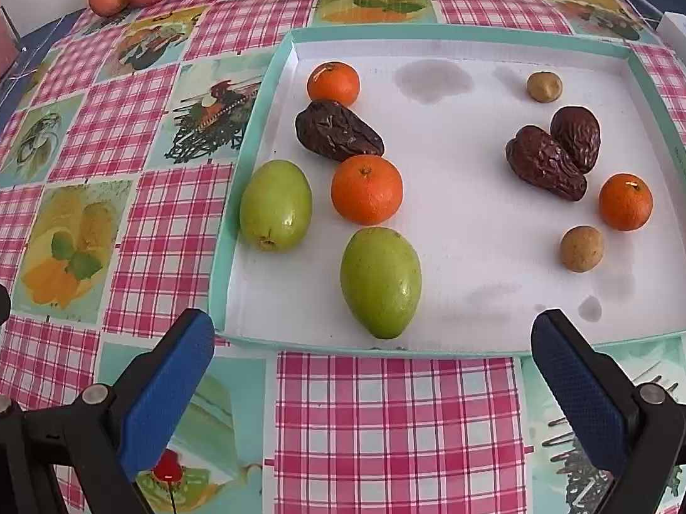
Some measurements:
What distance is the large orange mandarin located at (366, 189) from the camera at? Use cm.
Looks like 19.0 centimeters.

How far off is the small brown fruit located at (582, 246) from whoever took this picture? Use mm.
Close to 175 millimeters.

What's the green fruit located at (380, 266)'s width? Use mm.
That'd be about 37 millimeters.

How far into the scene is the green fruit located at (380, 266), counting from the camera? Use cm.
Roughly 16.7 centimeters.

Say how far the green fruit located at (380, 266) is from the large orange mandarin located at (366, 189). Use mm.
approx 42 millimeters

